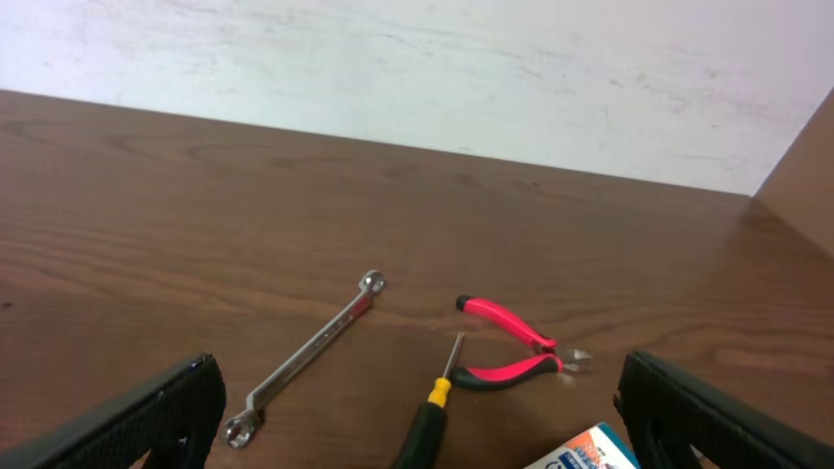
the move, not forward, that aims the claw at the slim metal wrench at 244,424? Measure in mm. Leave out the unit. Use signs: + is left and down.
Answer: [96, 126]
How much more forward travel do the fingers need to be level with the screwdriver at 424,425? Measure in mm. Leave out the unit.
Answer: 102
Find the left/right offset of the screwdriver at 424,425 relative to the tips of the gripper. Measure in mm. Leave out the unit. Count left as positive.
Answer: -6
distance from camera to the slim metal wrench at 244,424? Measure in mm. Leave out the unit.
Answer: 237
